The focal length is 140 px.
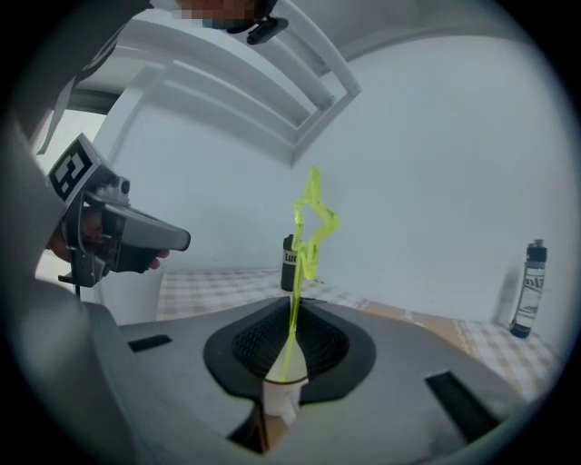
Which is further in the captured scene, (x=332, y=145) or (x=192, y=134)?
(x=332, y=145)

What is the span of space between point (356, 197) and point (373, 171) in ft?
0.454

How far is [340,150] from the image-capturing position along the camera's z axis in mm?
636

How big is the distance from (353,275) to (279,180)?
686 millimetres

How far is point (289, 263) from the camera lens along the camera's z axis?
0.490 meters

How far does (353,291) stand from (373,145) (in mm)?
652

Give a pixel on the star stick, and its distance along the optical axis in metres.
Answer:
(310, 222), 0.728 metres

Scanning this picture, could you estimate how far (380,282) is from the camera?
44.1cm

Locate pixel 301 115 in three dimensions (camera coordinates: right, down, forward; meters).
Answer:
(0.080, -0.881, 0.863)

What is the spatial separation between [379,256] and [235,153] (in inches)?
32.62

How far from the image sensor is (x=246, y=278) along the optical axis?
0.560 meters

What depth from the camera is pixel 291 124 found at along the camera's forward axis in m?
0.898

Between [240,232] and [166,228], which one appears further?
[240,232]

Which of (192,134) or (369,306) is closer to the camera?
(369,306)

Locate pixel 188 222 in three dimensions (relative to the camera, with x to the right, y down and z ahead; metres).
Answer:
(-0.448, -0.036, 0.515)

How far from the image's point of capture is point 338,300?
1.448ft

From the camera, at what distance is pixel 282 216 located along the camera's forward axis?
0.866 metres

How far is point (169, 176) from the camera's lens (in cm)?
44.7
